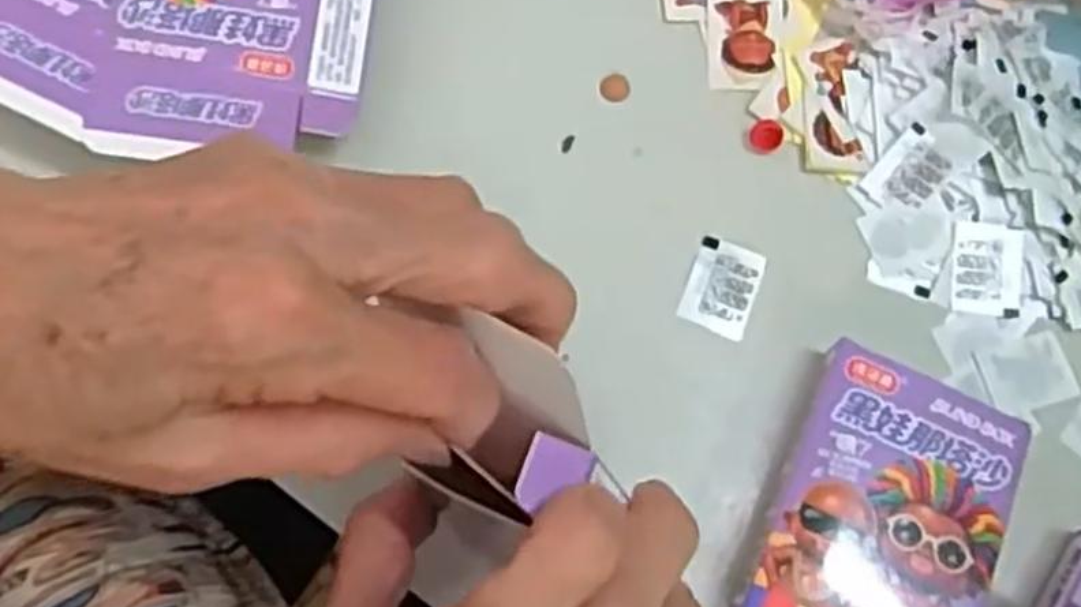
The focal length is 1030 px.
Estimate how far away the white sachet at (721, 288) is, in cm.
36.2
